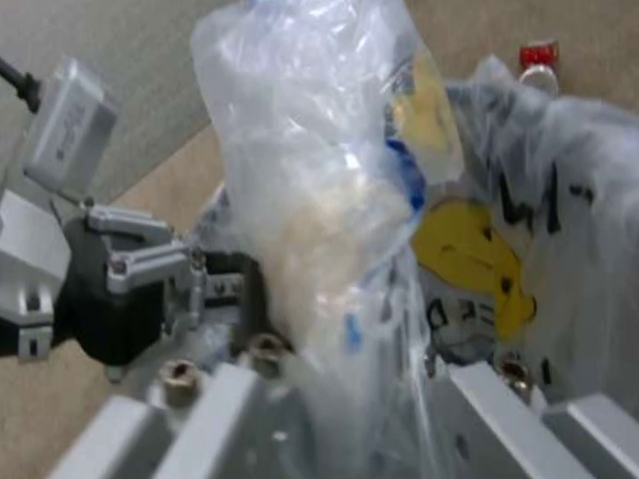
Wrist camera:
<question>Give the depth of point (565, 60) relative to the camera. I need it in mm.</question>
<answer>708 mm.</answer>
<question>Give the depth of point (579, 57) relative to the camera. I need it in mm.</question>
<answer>702 mm.</answer>
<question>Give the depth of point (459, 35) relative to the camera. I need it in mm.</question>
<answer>821 mm.</answer>
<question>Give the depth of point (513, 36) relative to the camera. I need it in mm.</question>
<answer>774 mm.</answer>
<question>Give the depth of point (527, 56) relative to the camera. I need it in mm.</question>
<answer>680 mm.</answer>
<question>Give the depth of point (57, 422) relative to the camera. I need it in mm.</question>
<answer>627 mm.</answer>
